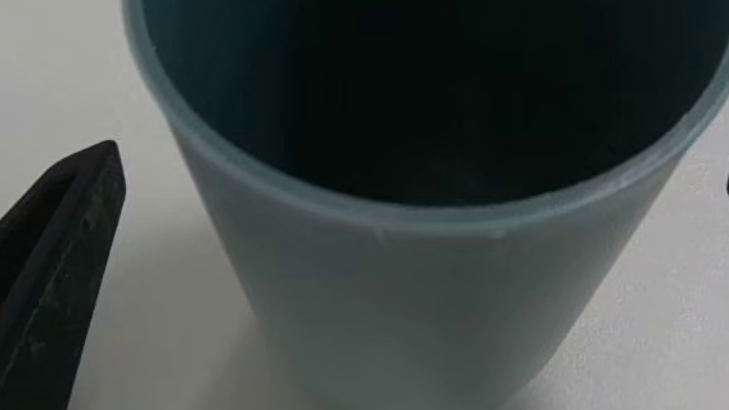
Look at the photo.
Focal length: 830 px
(1) depth of pixel (x=300, y=315)
No need to be exact.
Solution: ~118 millimetres.
(2) Estimate the camera's range to pixel (x=557, y=131). No need to be exact.
Solution: ~162 millimetres.
(3) Any cup in view?
Solution: Yes.
